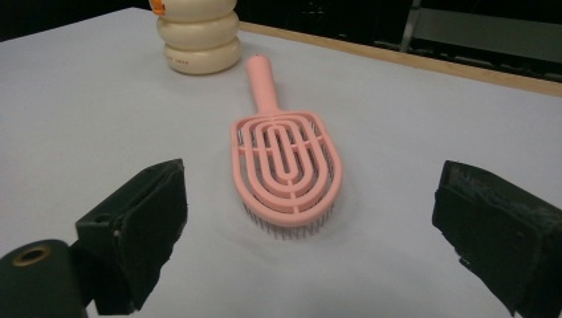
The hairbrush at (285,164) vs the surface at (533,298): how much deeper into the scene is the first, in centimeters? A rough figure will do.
The extra depth of the hairbrush at (285,164) over the surface at (533,298) is 14 centimetres.

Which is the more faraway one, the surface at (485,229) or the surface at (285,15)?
Given the surface at (485,229) and the surface at (285,15), the farther one from the lens is the surface at (285,15).

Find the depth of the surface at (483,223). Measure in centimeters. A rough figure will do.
The surface at (483,223) appears at a camera distance of 7 centimetres.

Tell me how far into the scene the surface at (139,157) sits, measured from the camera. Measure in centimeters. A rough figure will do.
From the viewpoint of this photo, the surface at (139,157) is 25 centimetres away.

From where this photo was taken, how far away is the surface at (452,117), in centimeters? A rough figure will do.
The z-distance from the camera to the surface at (452,117) is 30 centimetres.

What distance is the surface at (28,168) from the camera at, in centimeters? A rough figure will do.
From where the picture was taken, the surface at (28,168) is about 24 centimetres away.

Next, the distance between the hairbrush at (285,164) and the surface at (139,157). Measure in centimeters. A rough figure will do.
The straight-line distance between the hairbrush at (285,164) and the surface at (139,157) is 14 centimetres.

